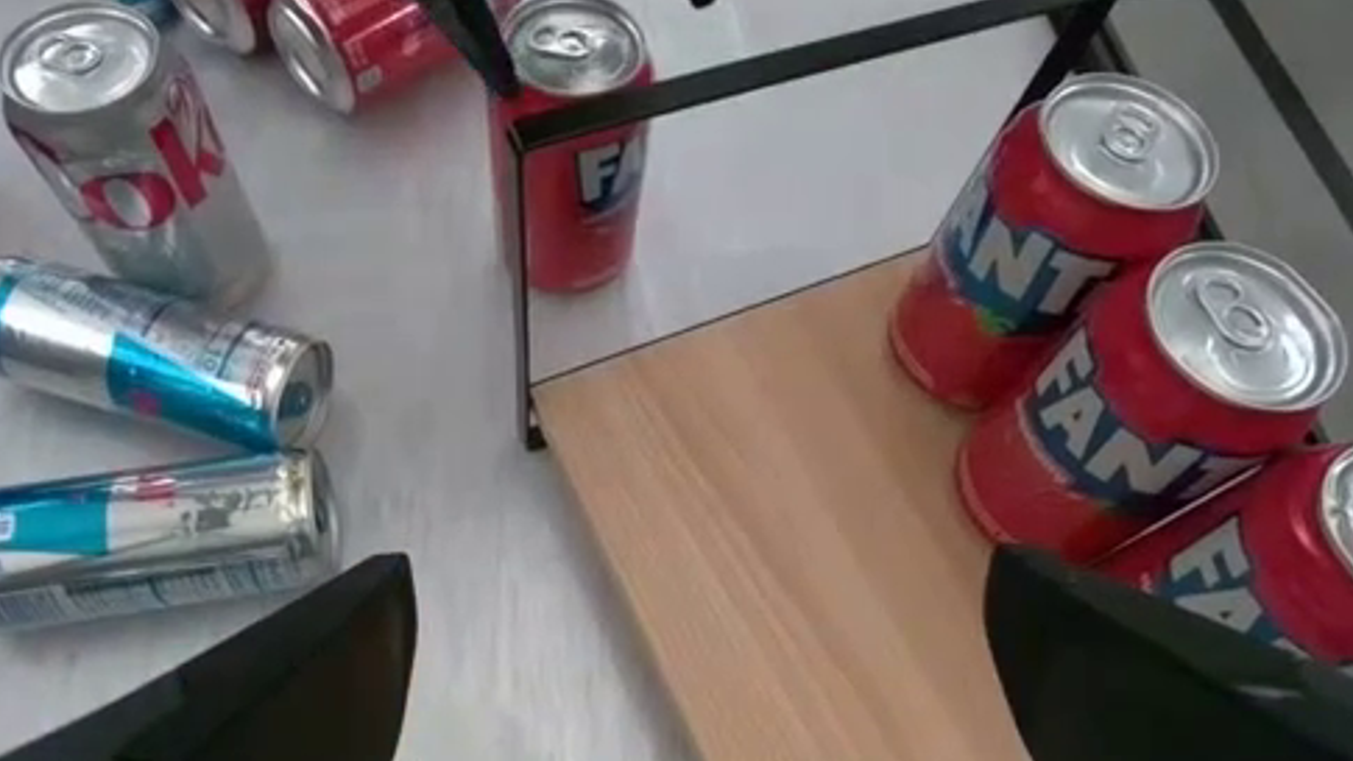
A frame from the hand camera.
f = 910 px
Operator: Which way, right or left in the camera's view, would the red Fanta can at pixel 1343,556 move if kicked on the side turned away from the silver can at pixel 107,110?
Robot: Left
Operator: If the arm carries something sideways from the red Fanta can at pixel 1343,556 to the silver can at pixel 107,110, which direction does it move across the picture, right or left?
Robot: Left
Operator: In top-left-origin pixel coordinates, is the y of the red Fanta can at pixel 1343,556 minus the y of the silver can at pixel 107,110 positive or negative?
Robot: Positive
